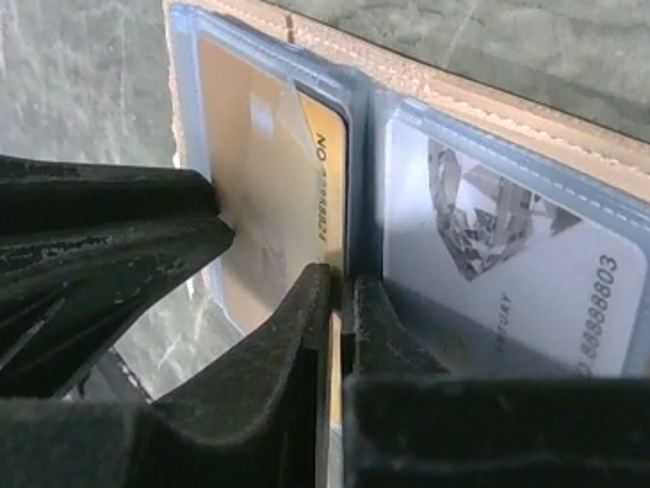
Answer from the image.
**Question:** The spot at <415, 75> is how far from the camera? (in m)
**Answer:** Around 0.123 m

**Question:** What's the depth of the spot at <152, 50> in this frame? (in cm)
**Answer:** Around 21.5 cm

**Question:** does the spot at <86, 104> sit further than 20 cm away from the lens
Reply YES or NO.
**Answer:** YES

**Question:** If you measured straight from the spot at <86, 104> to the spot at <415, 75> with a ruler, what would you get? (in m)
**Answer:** Around 0.195 m

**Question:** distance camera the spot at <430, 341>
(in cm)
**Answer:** Around 14.1 cm

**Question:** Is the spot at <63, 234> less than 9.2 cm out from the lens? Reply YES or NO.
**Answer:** NO

